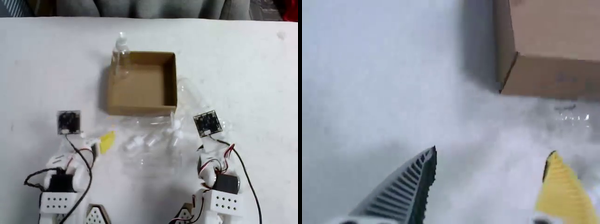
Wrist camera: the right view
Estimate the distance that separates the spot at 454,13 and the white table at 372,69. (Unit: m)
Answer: My estimate is 0.099 m.
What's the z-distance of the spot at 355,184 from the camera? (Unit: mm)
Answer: Maybe 152 mm.
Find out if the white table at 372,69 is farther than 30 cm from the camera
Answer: No
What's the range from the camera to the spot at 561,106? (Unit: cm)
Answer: Close to 18.2 cm.
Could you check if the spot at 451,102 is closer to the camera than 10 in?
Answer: Yes
